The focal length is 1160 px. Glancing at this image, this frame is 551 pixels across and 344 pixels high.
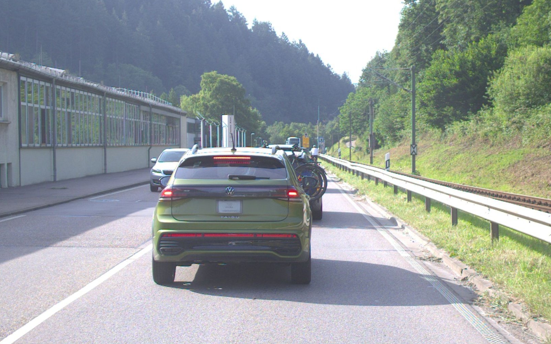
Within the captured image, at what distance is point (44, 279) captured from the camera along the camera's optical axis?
1341cm

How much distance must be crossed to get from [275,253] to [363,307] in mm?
1002

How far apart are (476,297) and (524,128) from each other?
212ft

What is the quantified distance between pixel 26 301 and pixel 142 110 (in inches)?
2192

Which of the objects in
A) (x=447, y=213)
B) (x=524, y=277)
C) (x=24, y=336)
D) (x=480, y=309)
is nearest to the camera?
(x=24, y=336)

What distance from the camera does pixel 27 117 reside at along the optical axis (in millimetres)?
39709

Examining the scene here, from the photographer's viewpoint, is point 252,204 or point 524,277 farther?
point 524,277

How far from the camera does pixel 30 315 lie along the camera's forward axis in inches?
417

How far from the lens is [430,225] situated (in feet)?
68.3

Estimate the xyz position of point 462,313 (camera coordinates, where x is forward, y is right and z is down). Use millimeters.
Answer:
(10830, 1741, 1314)

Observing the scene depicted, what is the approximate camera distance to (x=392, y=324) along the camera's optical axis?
33.3 ft

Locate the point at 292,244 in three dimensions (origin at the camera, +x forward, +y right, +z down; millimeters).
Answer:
(11520, 166, 712)

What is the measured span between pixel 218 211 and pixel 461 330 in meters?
2.84

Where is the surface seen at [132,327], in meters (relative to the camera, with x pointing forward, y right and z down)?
(9.84, -1.20, 1.30)

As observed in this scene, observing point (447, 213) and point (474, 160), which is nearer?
point (447, 213)

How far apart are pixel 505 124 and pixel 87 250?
64874 millimetres

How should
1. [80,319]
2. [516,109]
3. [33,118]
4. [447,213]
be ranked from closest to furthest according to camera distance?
1. [80,319]
2. [447,213]
3. [33,118]
4. [516,109]

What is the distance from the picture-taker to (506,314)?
1102cm

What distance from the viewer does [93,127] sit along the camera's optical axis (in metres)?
51.7

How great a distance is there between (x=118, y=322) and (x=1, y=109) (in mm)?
27348

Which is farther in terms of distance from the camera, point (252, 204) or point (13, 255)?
point (13, 255)

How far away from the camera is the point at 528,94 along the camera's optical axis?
7378cm

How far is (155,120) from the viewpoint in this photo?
7260 centimetres
